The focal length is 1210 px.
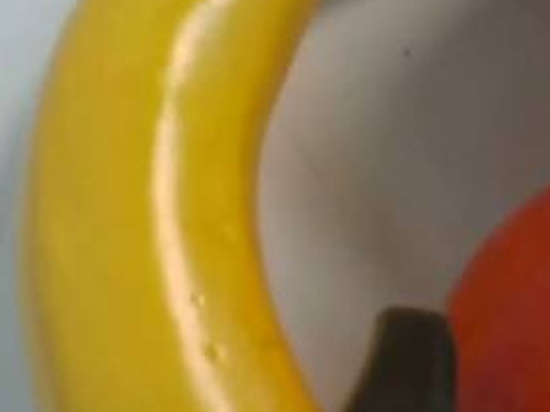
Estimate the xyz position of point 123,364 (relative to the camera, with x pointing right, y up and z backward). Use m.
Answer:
(-0.020, -0.021, -0.164)

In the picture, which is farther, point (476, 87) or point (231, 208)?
point (476, 87)

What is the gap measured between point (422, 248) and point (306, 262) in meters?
0.019

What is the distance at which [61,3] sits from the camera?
223 mm

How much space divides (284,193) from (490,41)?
44 mm

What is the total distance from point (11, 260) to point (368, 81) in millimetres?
68

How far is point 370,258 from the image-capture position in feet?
0.657

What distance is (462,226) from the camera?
19.9 cm

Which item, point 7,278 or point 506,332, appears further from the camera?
point 7,278

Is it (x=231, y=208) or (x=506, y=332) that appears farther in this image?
(x=231, y=208)

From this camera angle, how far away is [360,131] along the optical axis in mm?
206

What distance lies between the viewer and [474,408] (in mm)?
89

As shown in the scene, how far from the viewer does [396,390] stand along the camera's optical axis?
0.092 meters

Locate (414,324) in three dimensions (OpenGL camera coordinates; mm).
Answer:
(12, -10, -107)

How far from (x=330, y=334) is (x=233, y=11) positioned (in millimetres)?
54

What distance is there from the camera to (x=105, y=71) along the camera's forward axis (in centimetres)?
18.3

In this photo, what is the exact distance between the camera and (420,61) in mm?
208

